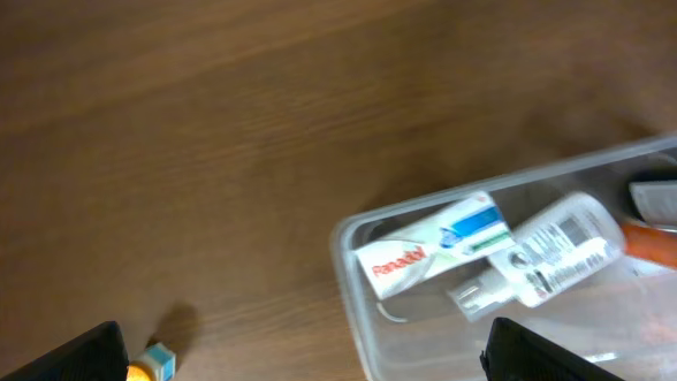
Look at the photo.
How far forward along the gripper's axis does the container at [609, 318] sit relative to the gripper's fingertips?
about 7.4 in

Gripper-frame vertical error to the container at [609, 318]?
6.5 in down

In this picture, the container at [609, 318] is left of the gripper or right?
right

